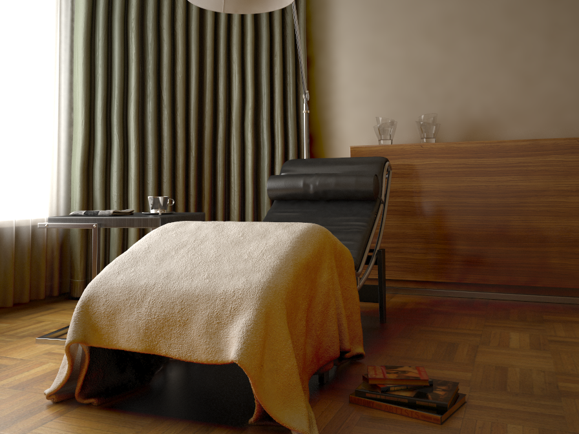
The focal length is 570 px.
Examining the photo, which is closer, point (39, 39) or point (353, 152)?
point (39, 39)

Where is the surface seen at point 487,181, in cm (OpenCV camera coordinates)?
(113, -21, 326)

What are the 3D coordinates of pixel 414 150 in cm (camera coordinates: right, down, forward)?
(75, -40, 340)

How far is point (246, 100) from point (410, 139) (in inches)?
44.8

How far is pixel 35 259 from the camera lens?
10.4ft

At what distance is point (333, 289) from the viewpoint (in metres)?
1.90

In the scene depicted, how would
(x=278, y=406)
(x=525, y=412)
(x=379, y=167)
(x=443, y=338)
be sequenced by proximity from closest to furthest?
1. (x=278, y=406)
2. (x=525, y=412)
3. (x=443, y=338)
4. (x=379, y=167)

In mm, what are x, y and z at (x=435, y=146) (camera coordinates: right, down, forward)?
(865, -418, 3349)

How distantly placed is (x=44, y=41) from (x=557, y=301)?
3180 mm

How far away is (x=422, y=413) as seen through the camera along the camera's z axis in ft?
5.28

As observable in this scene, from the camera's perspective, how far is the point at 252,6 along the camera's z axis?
8.03 feet

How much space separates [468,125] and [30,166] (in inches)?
105

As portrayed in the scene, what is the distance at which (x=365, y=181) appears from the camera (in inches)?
108

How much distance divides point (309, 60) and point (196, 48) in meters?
0.91

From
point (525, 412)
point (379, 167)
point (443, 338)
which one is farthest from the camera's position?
point (379, 167)

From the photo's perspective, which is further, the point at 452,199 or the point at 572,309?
the point at 452,199

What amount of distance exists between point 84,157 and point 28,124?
1.23 ft

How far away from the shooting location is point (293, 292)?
164 cm

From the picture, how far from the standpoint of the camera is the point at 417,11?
12.4ft

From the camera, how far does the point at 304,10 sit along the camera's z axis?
3.84 metres

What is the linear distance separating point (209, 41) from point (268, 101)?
1.79 feet

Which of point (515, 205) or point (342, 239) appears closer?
point (342, 239)

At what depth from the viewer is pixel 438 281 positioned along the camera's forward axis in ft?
11.2
